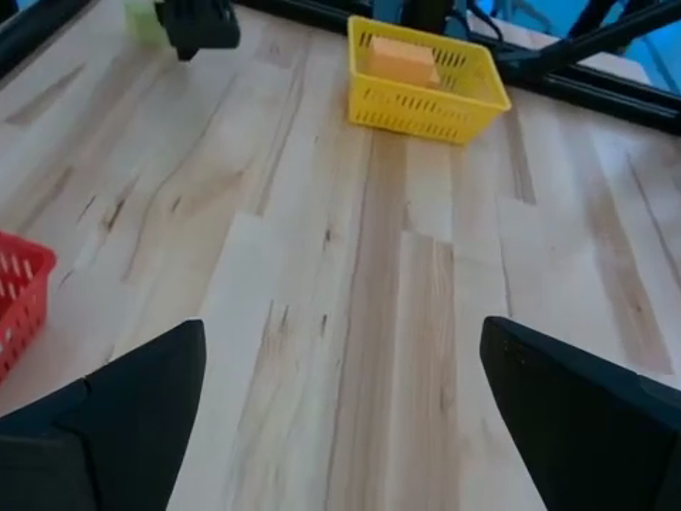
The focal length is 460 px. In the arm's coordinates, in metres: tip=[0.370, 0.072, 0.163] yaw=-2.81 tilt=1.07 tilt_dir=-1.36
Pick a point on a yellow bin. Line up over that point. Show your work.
Yellow bin: pixel (446, 112)
Spot straight below the gripper: (255, 504)
Offset right in the picture ~ 0.152 m
Offset up in the picture ~ 0.324 m
Picture right, in the arm's axes = (cos(yaw), sin(yaw)) = (cos(-2.81), sin(-2.81)) = (-0.946, -0.326)
Picture up, in the arm's axes = (-sin(yaw), cos(yaw)) = (0.326, -0.946)
Move = offset right * picture right + offset up * picture up = 0.152 * (-0.946, -0.326) + 0.324 * (0.326, -0.946) = (-0.038, -0.356) m
Target = tip + move = (0.370, 0.072) + (-0.038, -0.356) = (0.332, -0.284) m
Length of the move = sqrt((-0.038)**2 + (-0.356)**2) = 0.358 m
Already lined up (within 0.02 m)? 0.358 >= 0.02, so no
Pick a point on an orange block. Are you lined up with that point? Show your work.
Orange block: pixel (402, 61)
Spot straight below the gripper: (255, 504)
Offset right in the picture ~ 0.105 m
Offset up in the picture ~ 0.361 m
Picture right, in the arm's axes = (cos(yaw), sin(yaw)) = (cos(-2.81), sin(-2.81)) = (-0.946, -0.326)
Picture up, in the arm's axes = (-sin(yaw), cos(yaw)) = (0.326, -0.946)
Move = offset right * picture right + offset up * picture up = 0.105 * (-0.946, -0.326) + 0.361 * (0.326, -0.946) = (0.018, -0.376) m
Target = tip + move = (0.370, 0.072) + (0.018, -0.376) = (0.388, -0.304) m
Length of the move = sqrt(0.018**2 + (-0.376)**2) = 0.376 m
Lined up (within 0.02 m)? 0.376 >= 0.02, so no
